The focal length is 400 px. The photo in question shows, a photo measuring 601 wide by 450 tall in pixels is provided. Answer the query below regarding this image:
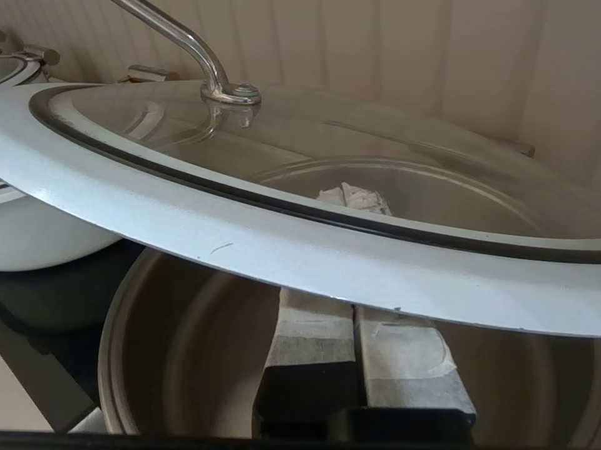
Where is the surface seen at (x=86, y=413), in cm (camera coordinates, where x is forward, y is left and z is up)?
(34.4, 18.2, -16.0)

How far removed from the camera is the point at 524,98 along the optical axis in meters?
0.352

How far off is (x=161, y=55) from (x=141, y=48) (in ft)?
0.174

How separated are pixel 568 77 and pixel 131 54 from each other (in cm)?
68.7

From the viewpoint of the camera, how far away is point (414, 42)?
39.1cm

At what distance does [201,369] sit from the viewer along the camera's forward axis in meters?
0.337

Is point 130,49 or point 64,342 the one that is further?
point 130,49

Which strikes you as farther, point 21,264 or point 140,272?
point 21,264

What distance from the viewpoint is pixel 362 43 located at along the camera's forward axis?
0.428m

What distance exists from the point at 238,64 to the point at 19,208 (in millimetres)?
326

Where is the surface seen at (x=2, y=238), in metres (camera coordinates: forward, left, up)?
(0.458, 0.334, -0.015)

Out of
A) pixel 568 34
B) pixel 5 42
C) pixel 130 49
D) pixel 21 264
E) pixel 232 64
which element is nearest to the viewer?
pixel 568 34

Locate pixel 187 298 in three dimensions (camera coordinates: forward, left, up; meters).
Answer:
(0.362, 0.100, -0.065)

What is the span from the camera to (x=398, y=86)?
42.7 cm

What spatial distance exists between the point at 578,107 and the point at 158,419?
401mm

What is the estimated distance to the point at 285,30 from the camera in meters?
0.485

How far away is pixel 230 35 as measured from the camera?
55.1cm

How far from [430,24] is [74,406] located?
46.9cm

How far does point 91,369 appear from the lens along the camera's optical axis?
38.2 centimetres

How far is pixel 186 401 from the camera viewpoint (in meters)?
0.309

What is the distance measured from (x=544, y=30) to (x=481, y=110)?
3.30 inches

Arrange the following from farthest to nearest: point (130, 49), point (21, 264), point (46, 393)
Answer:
point (130, 49)
point (21, 264)
point (46, 393)

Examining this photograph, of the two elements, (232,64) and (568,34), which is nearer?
(568,34)
